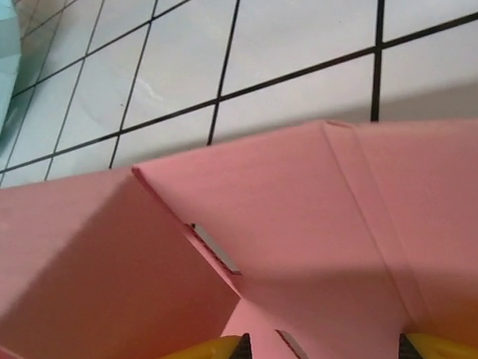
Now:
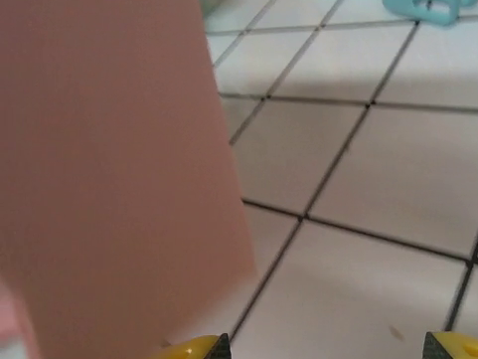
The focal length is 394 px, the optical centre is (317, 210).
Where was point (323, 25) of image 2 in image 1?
[154, 17]
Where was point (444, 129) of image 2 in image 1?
[300, 104]
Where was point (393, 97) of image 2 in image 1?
[239, 83]
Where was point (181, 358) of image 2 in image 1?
on the gripper
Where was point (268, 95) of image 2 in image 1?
[123, 129]
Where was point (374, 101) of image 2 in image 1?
[222, 96]
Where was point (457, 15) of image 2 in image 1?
out of view
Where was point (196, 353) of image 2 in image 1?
on the gripper
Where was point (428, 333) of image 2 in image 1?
on the gripper
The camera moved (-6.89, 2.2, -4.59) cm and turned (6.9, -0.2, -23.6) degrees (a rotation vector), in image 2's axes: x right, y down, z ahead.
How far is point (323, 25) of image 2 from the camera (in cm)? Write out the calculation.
Same point in image 1: (154, 17)
Lens distortion: small
Corrected for the turn = (154, 17) rotated by (-6.9, 0.2, 23.6) degrees = (241, 27)
Shift in x = 241 − 323 = -82 px
Pixels from centre = 241 − 317 = -76 px
Depth = (focal length × move right − pixels from centre × move ahead) ÷ shift = (394 × (-6.89) − (-76) × (-4.59)) ÷ (-82) = (-2714.66 − 348.84) ÷ (-82) = -3063.5 ÷ (-82) = 37.4 cm
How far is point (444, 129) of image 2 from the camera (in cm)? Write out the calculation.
Same point in image 1: (300, 104)
Lens distortion: small
Corrected for the turn = (300, 104) rotated by (-6.9, 0.2, 23.6) degrees = (335, 155)
Shift in x = 335 − 444 = -109 px
Pixels from centre = 335 − 317 = 18 px
Depth = (focal length × move right − pixels from centre × move ahead) ÷ shift = (394 × (-6.89) − 18 × (-4.59)) ÷ (-109) = (-2714.66 − (-82.62)) ÷ (-109) = -2632.04 ÷ (-109) = 24.1 cm
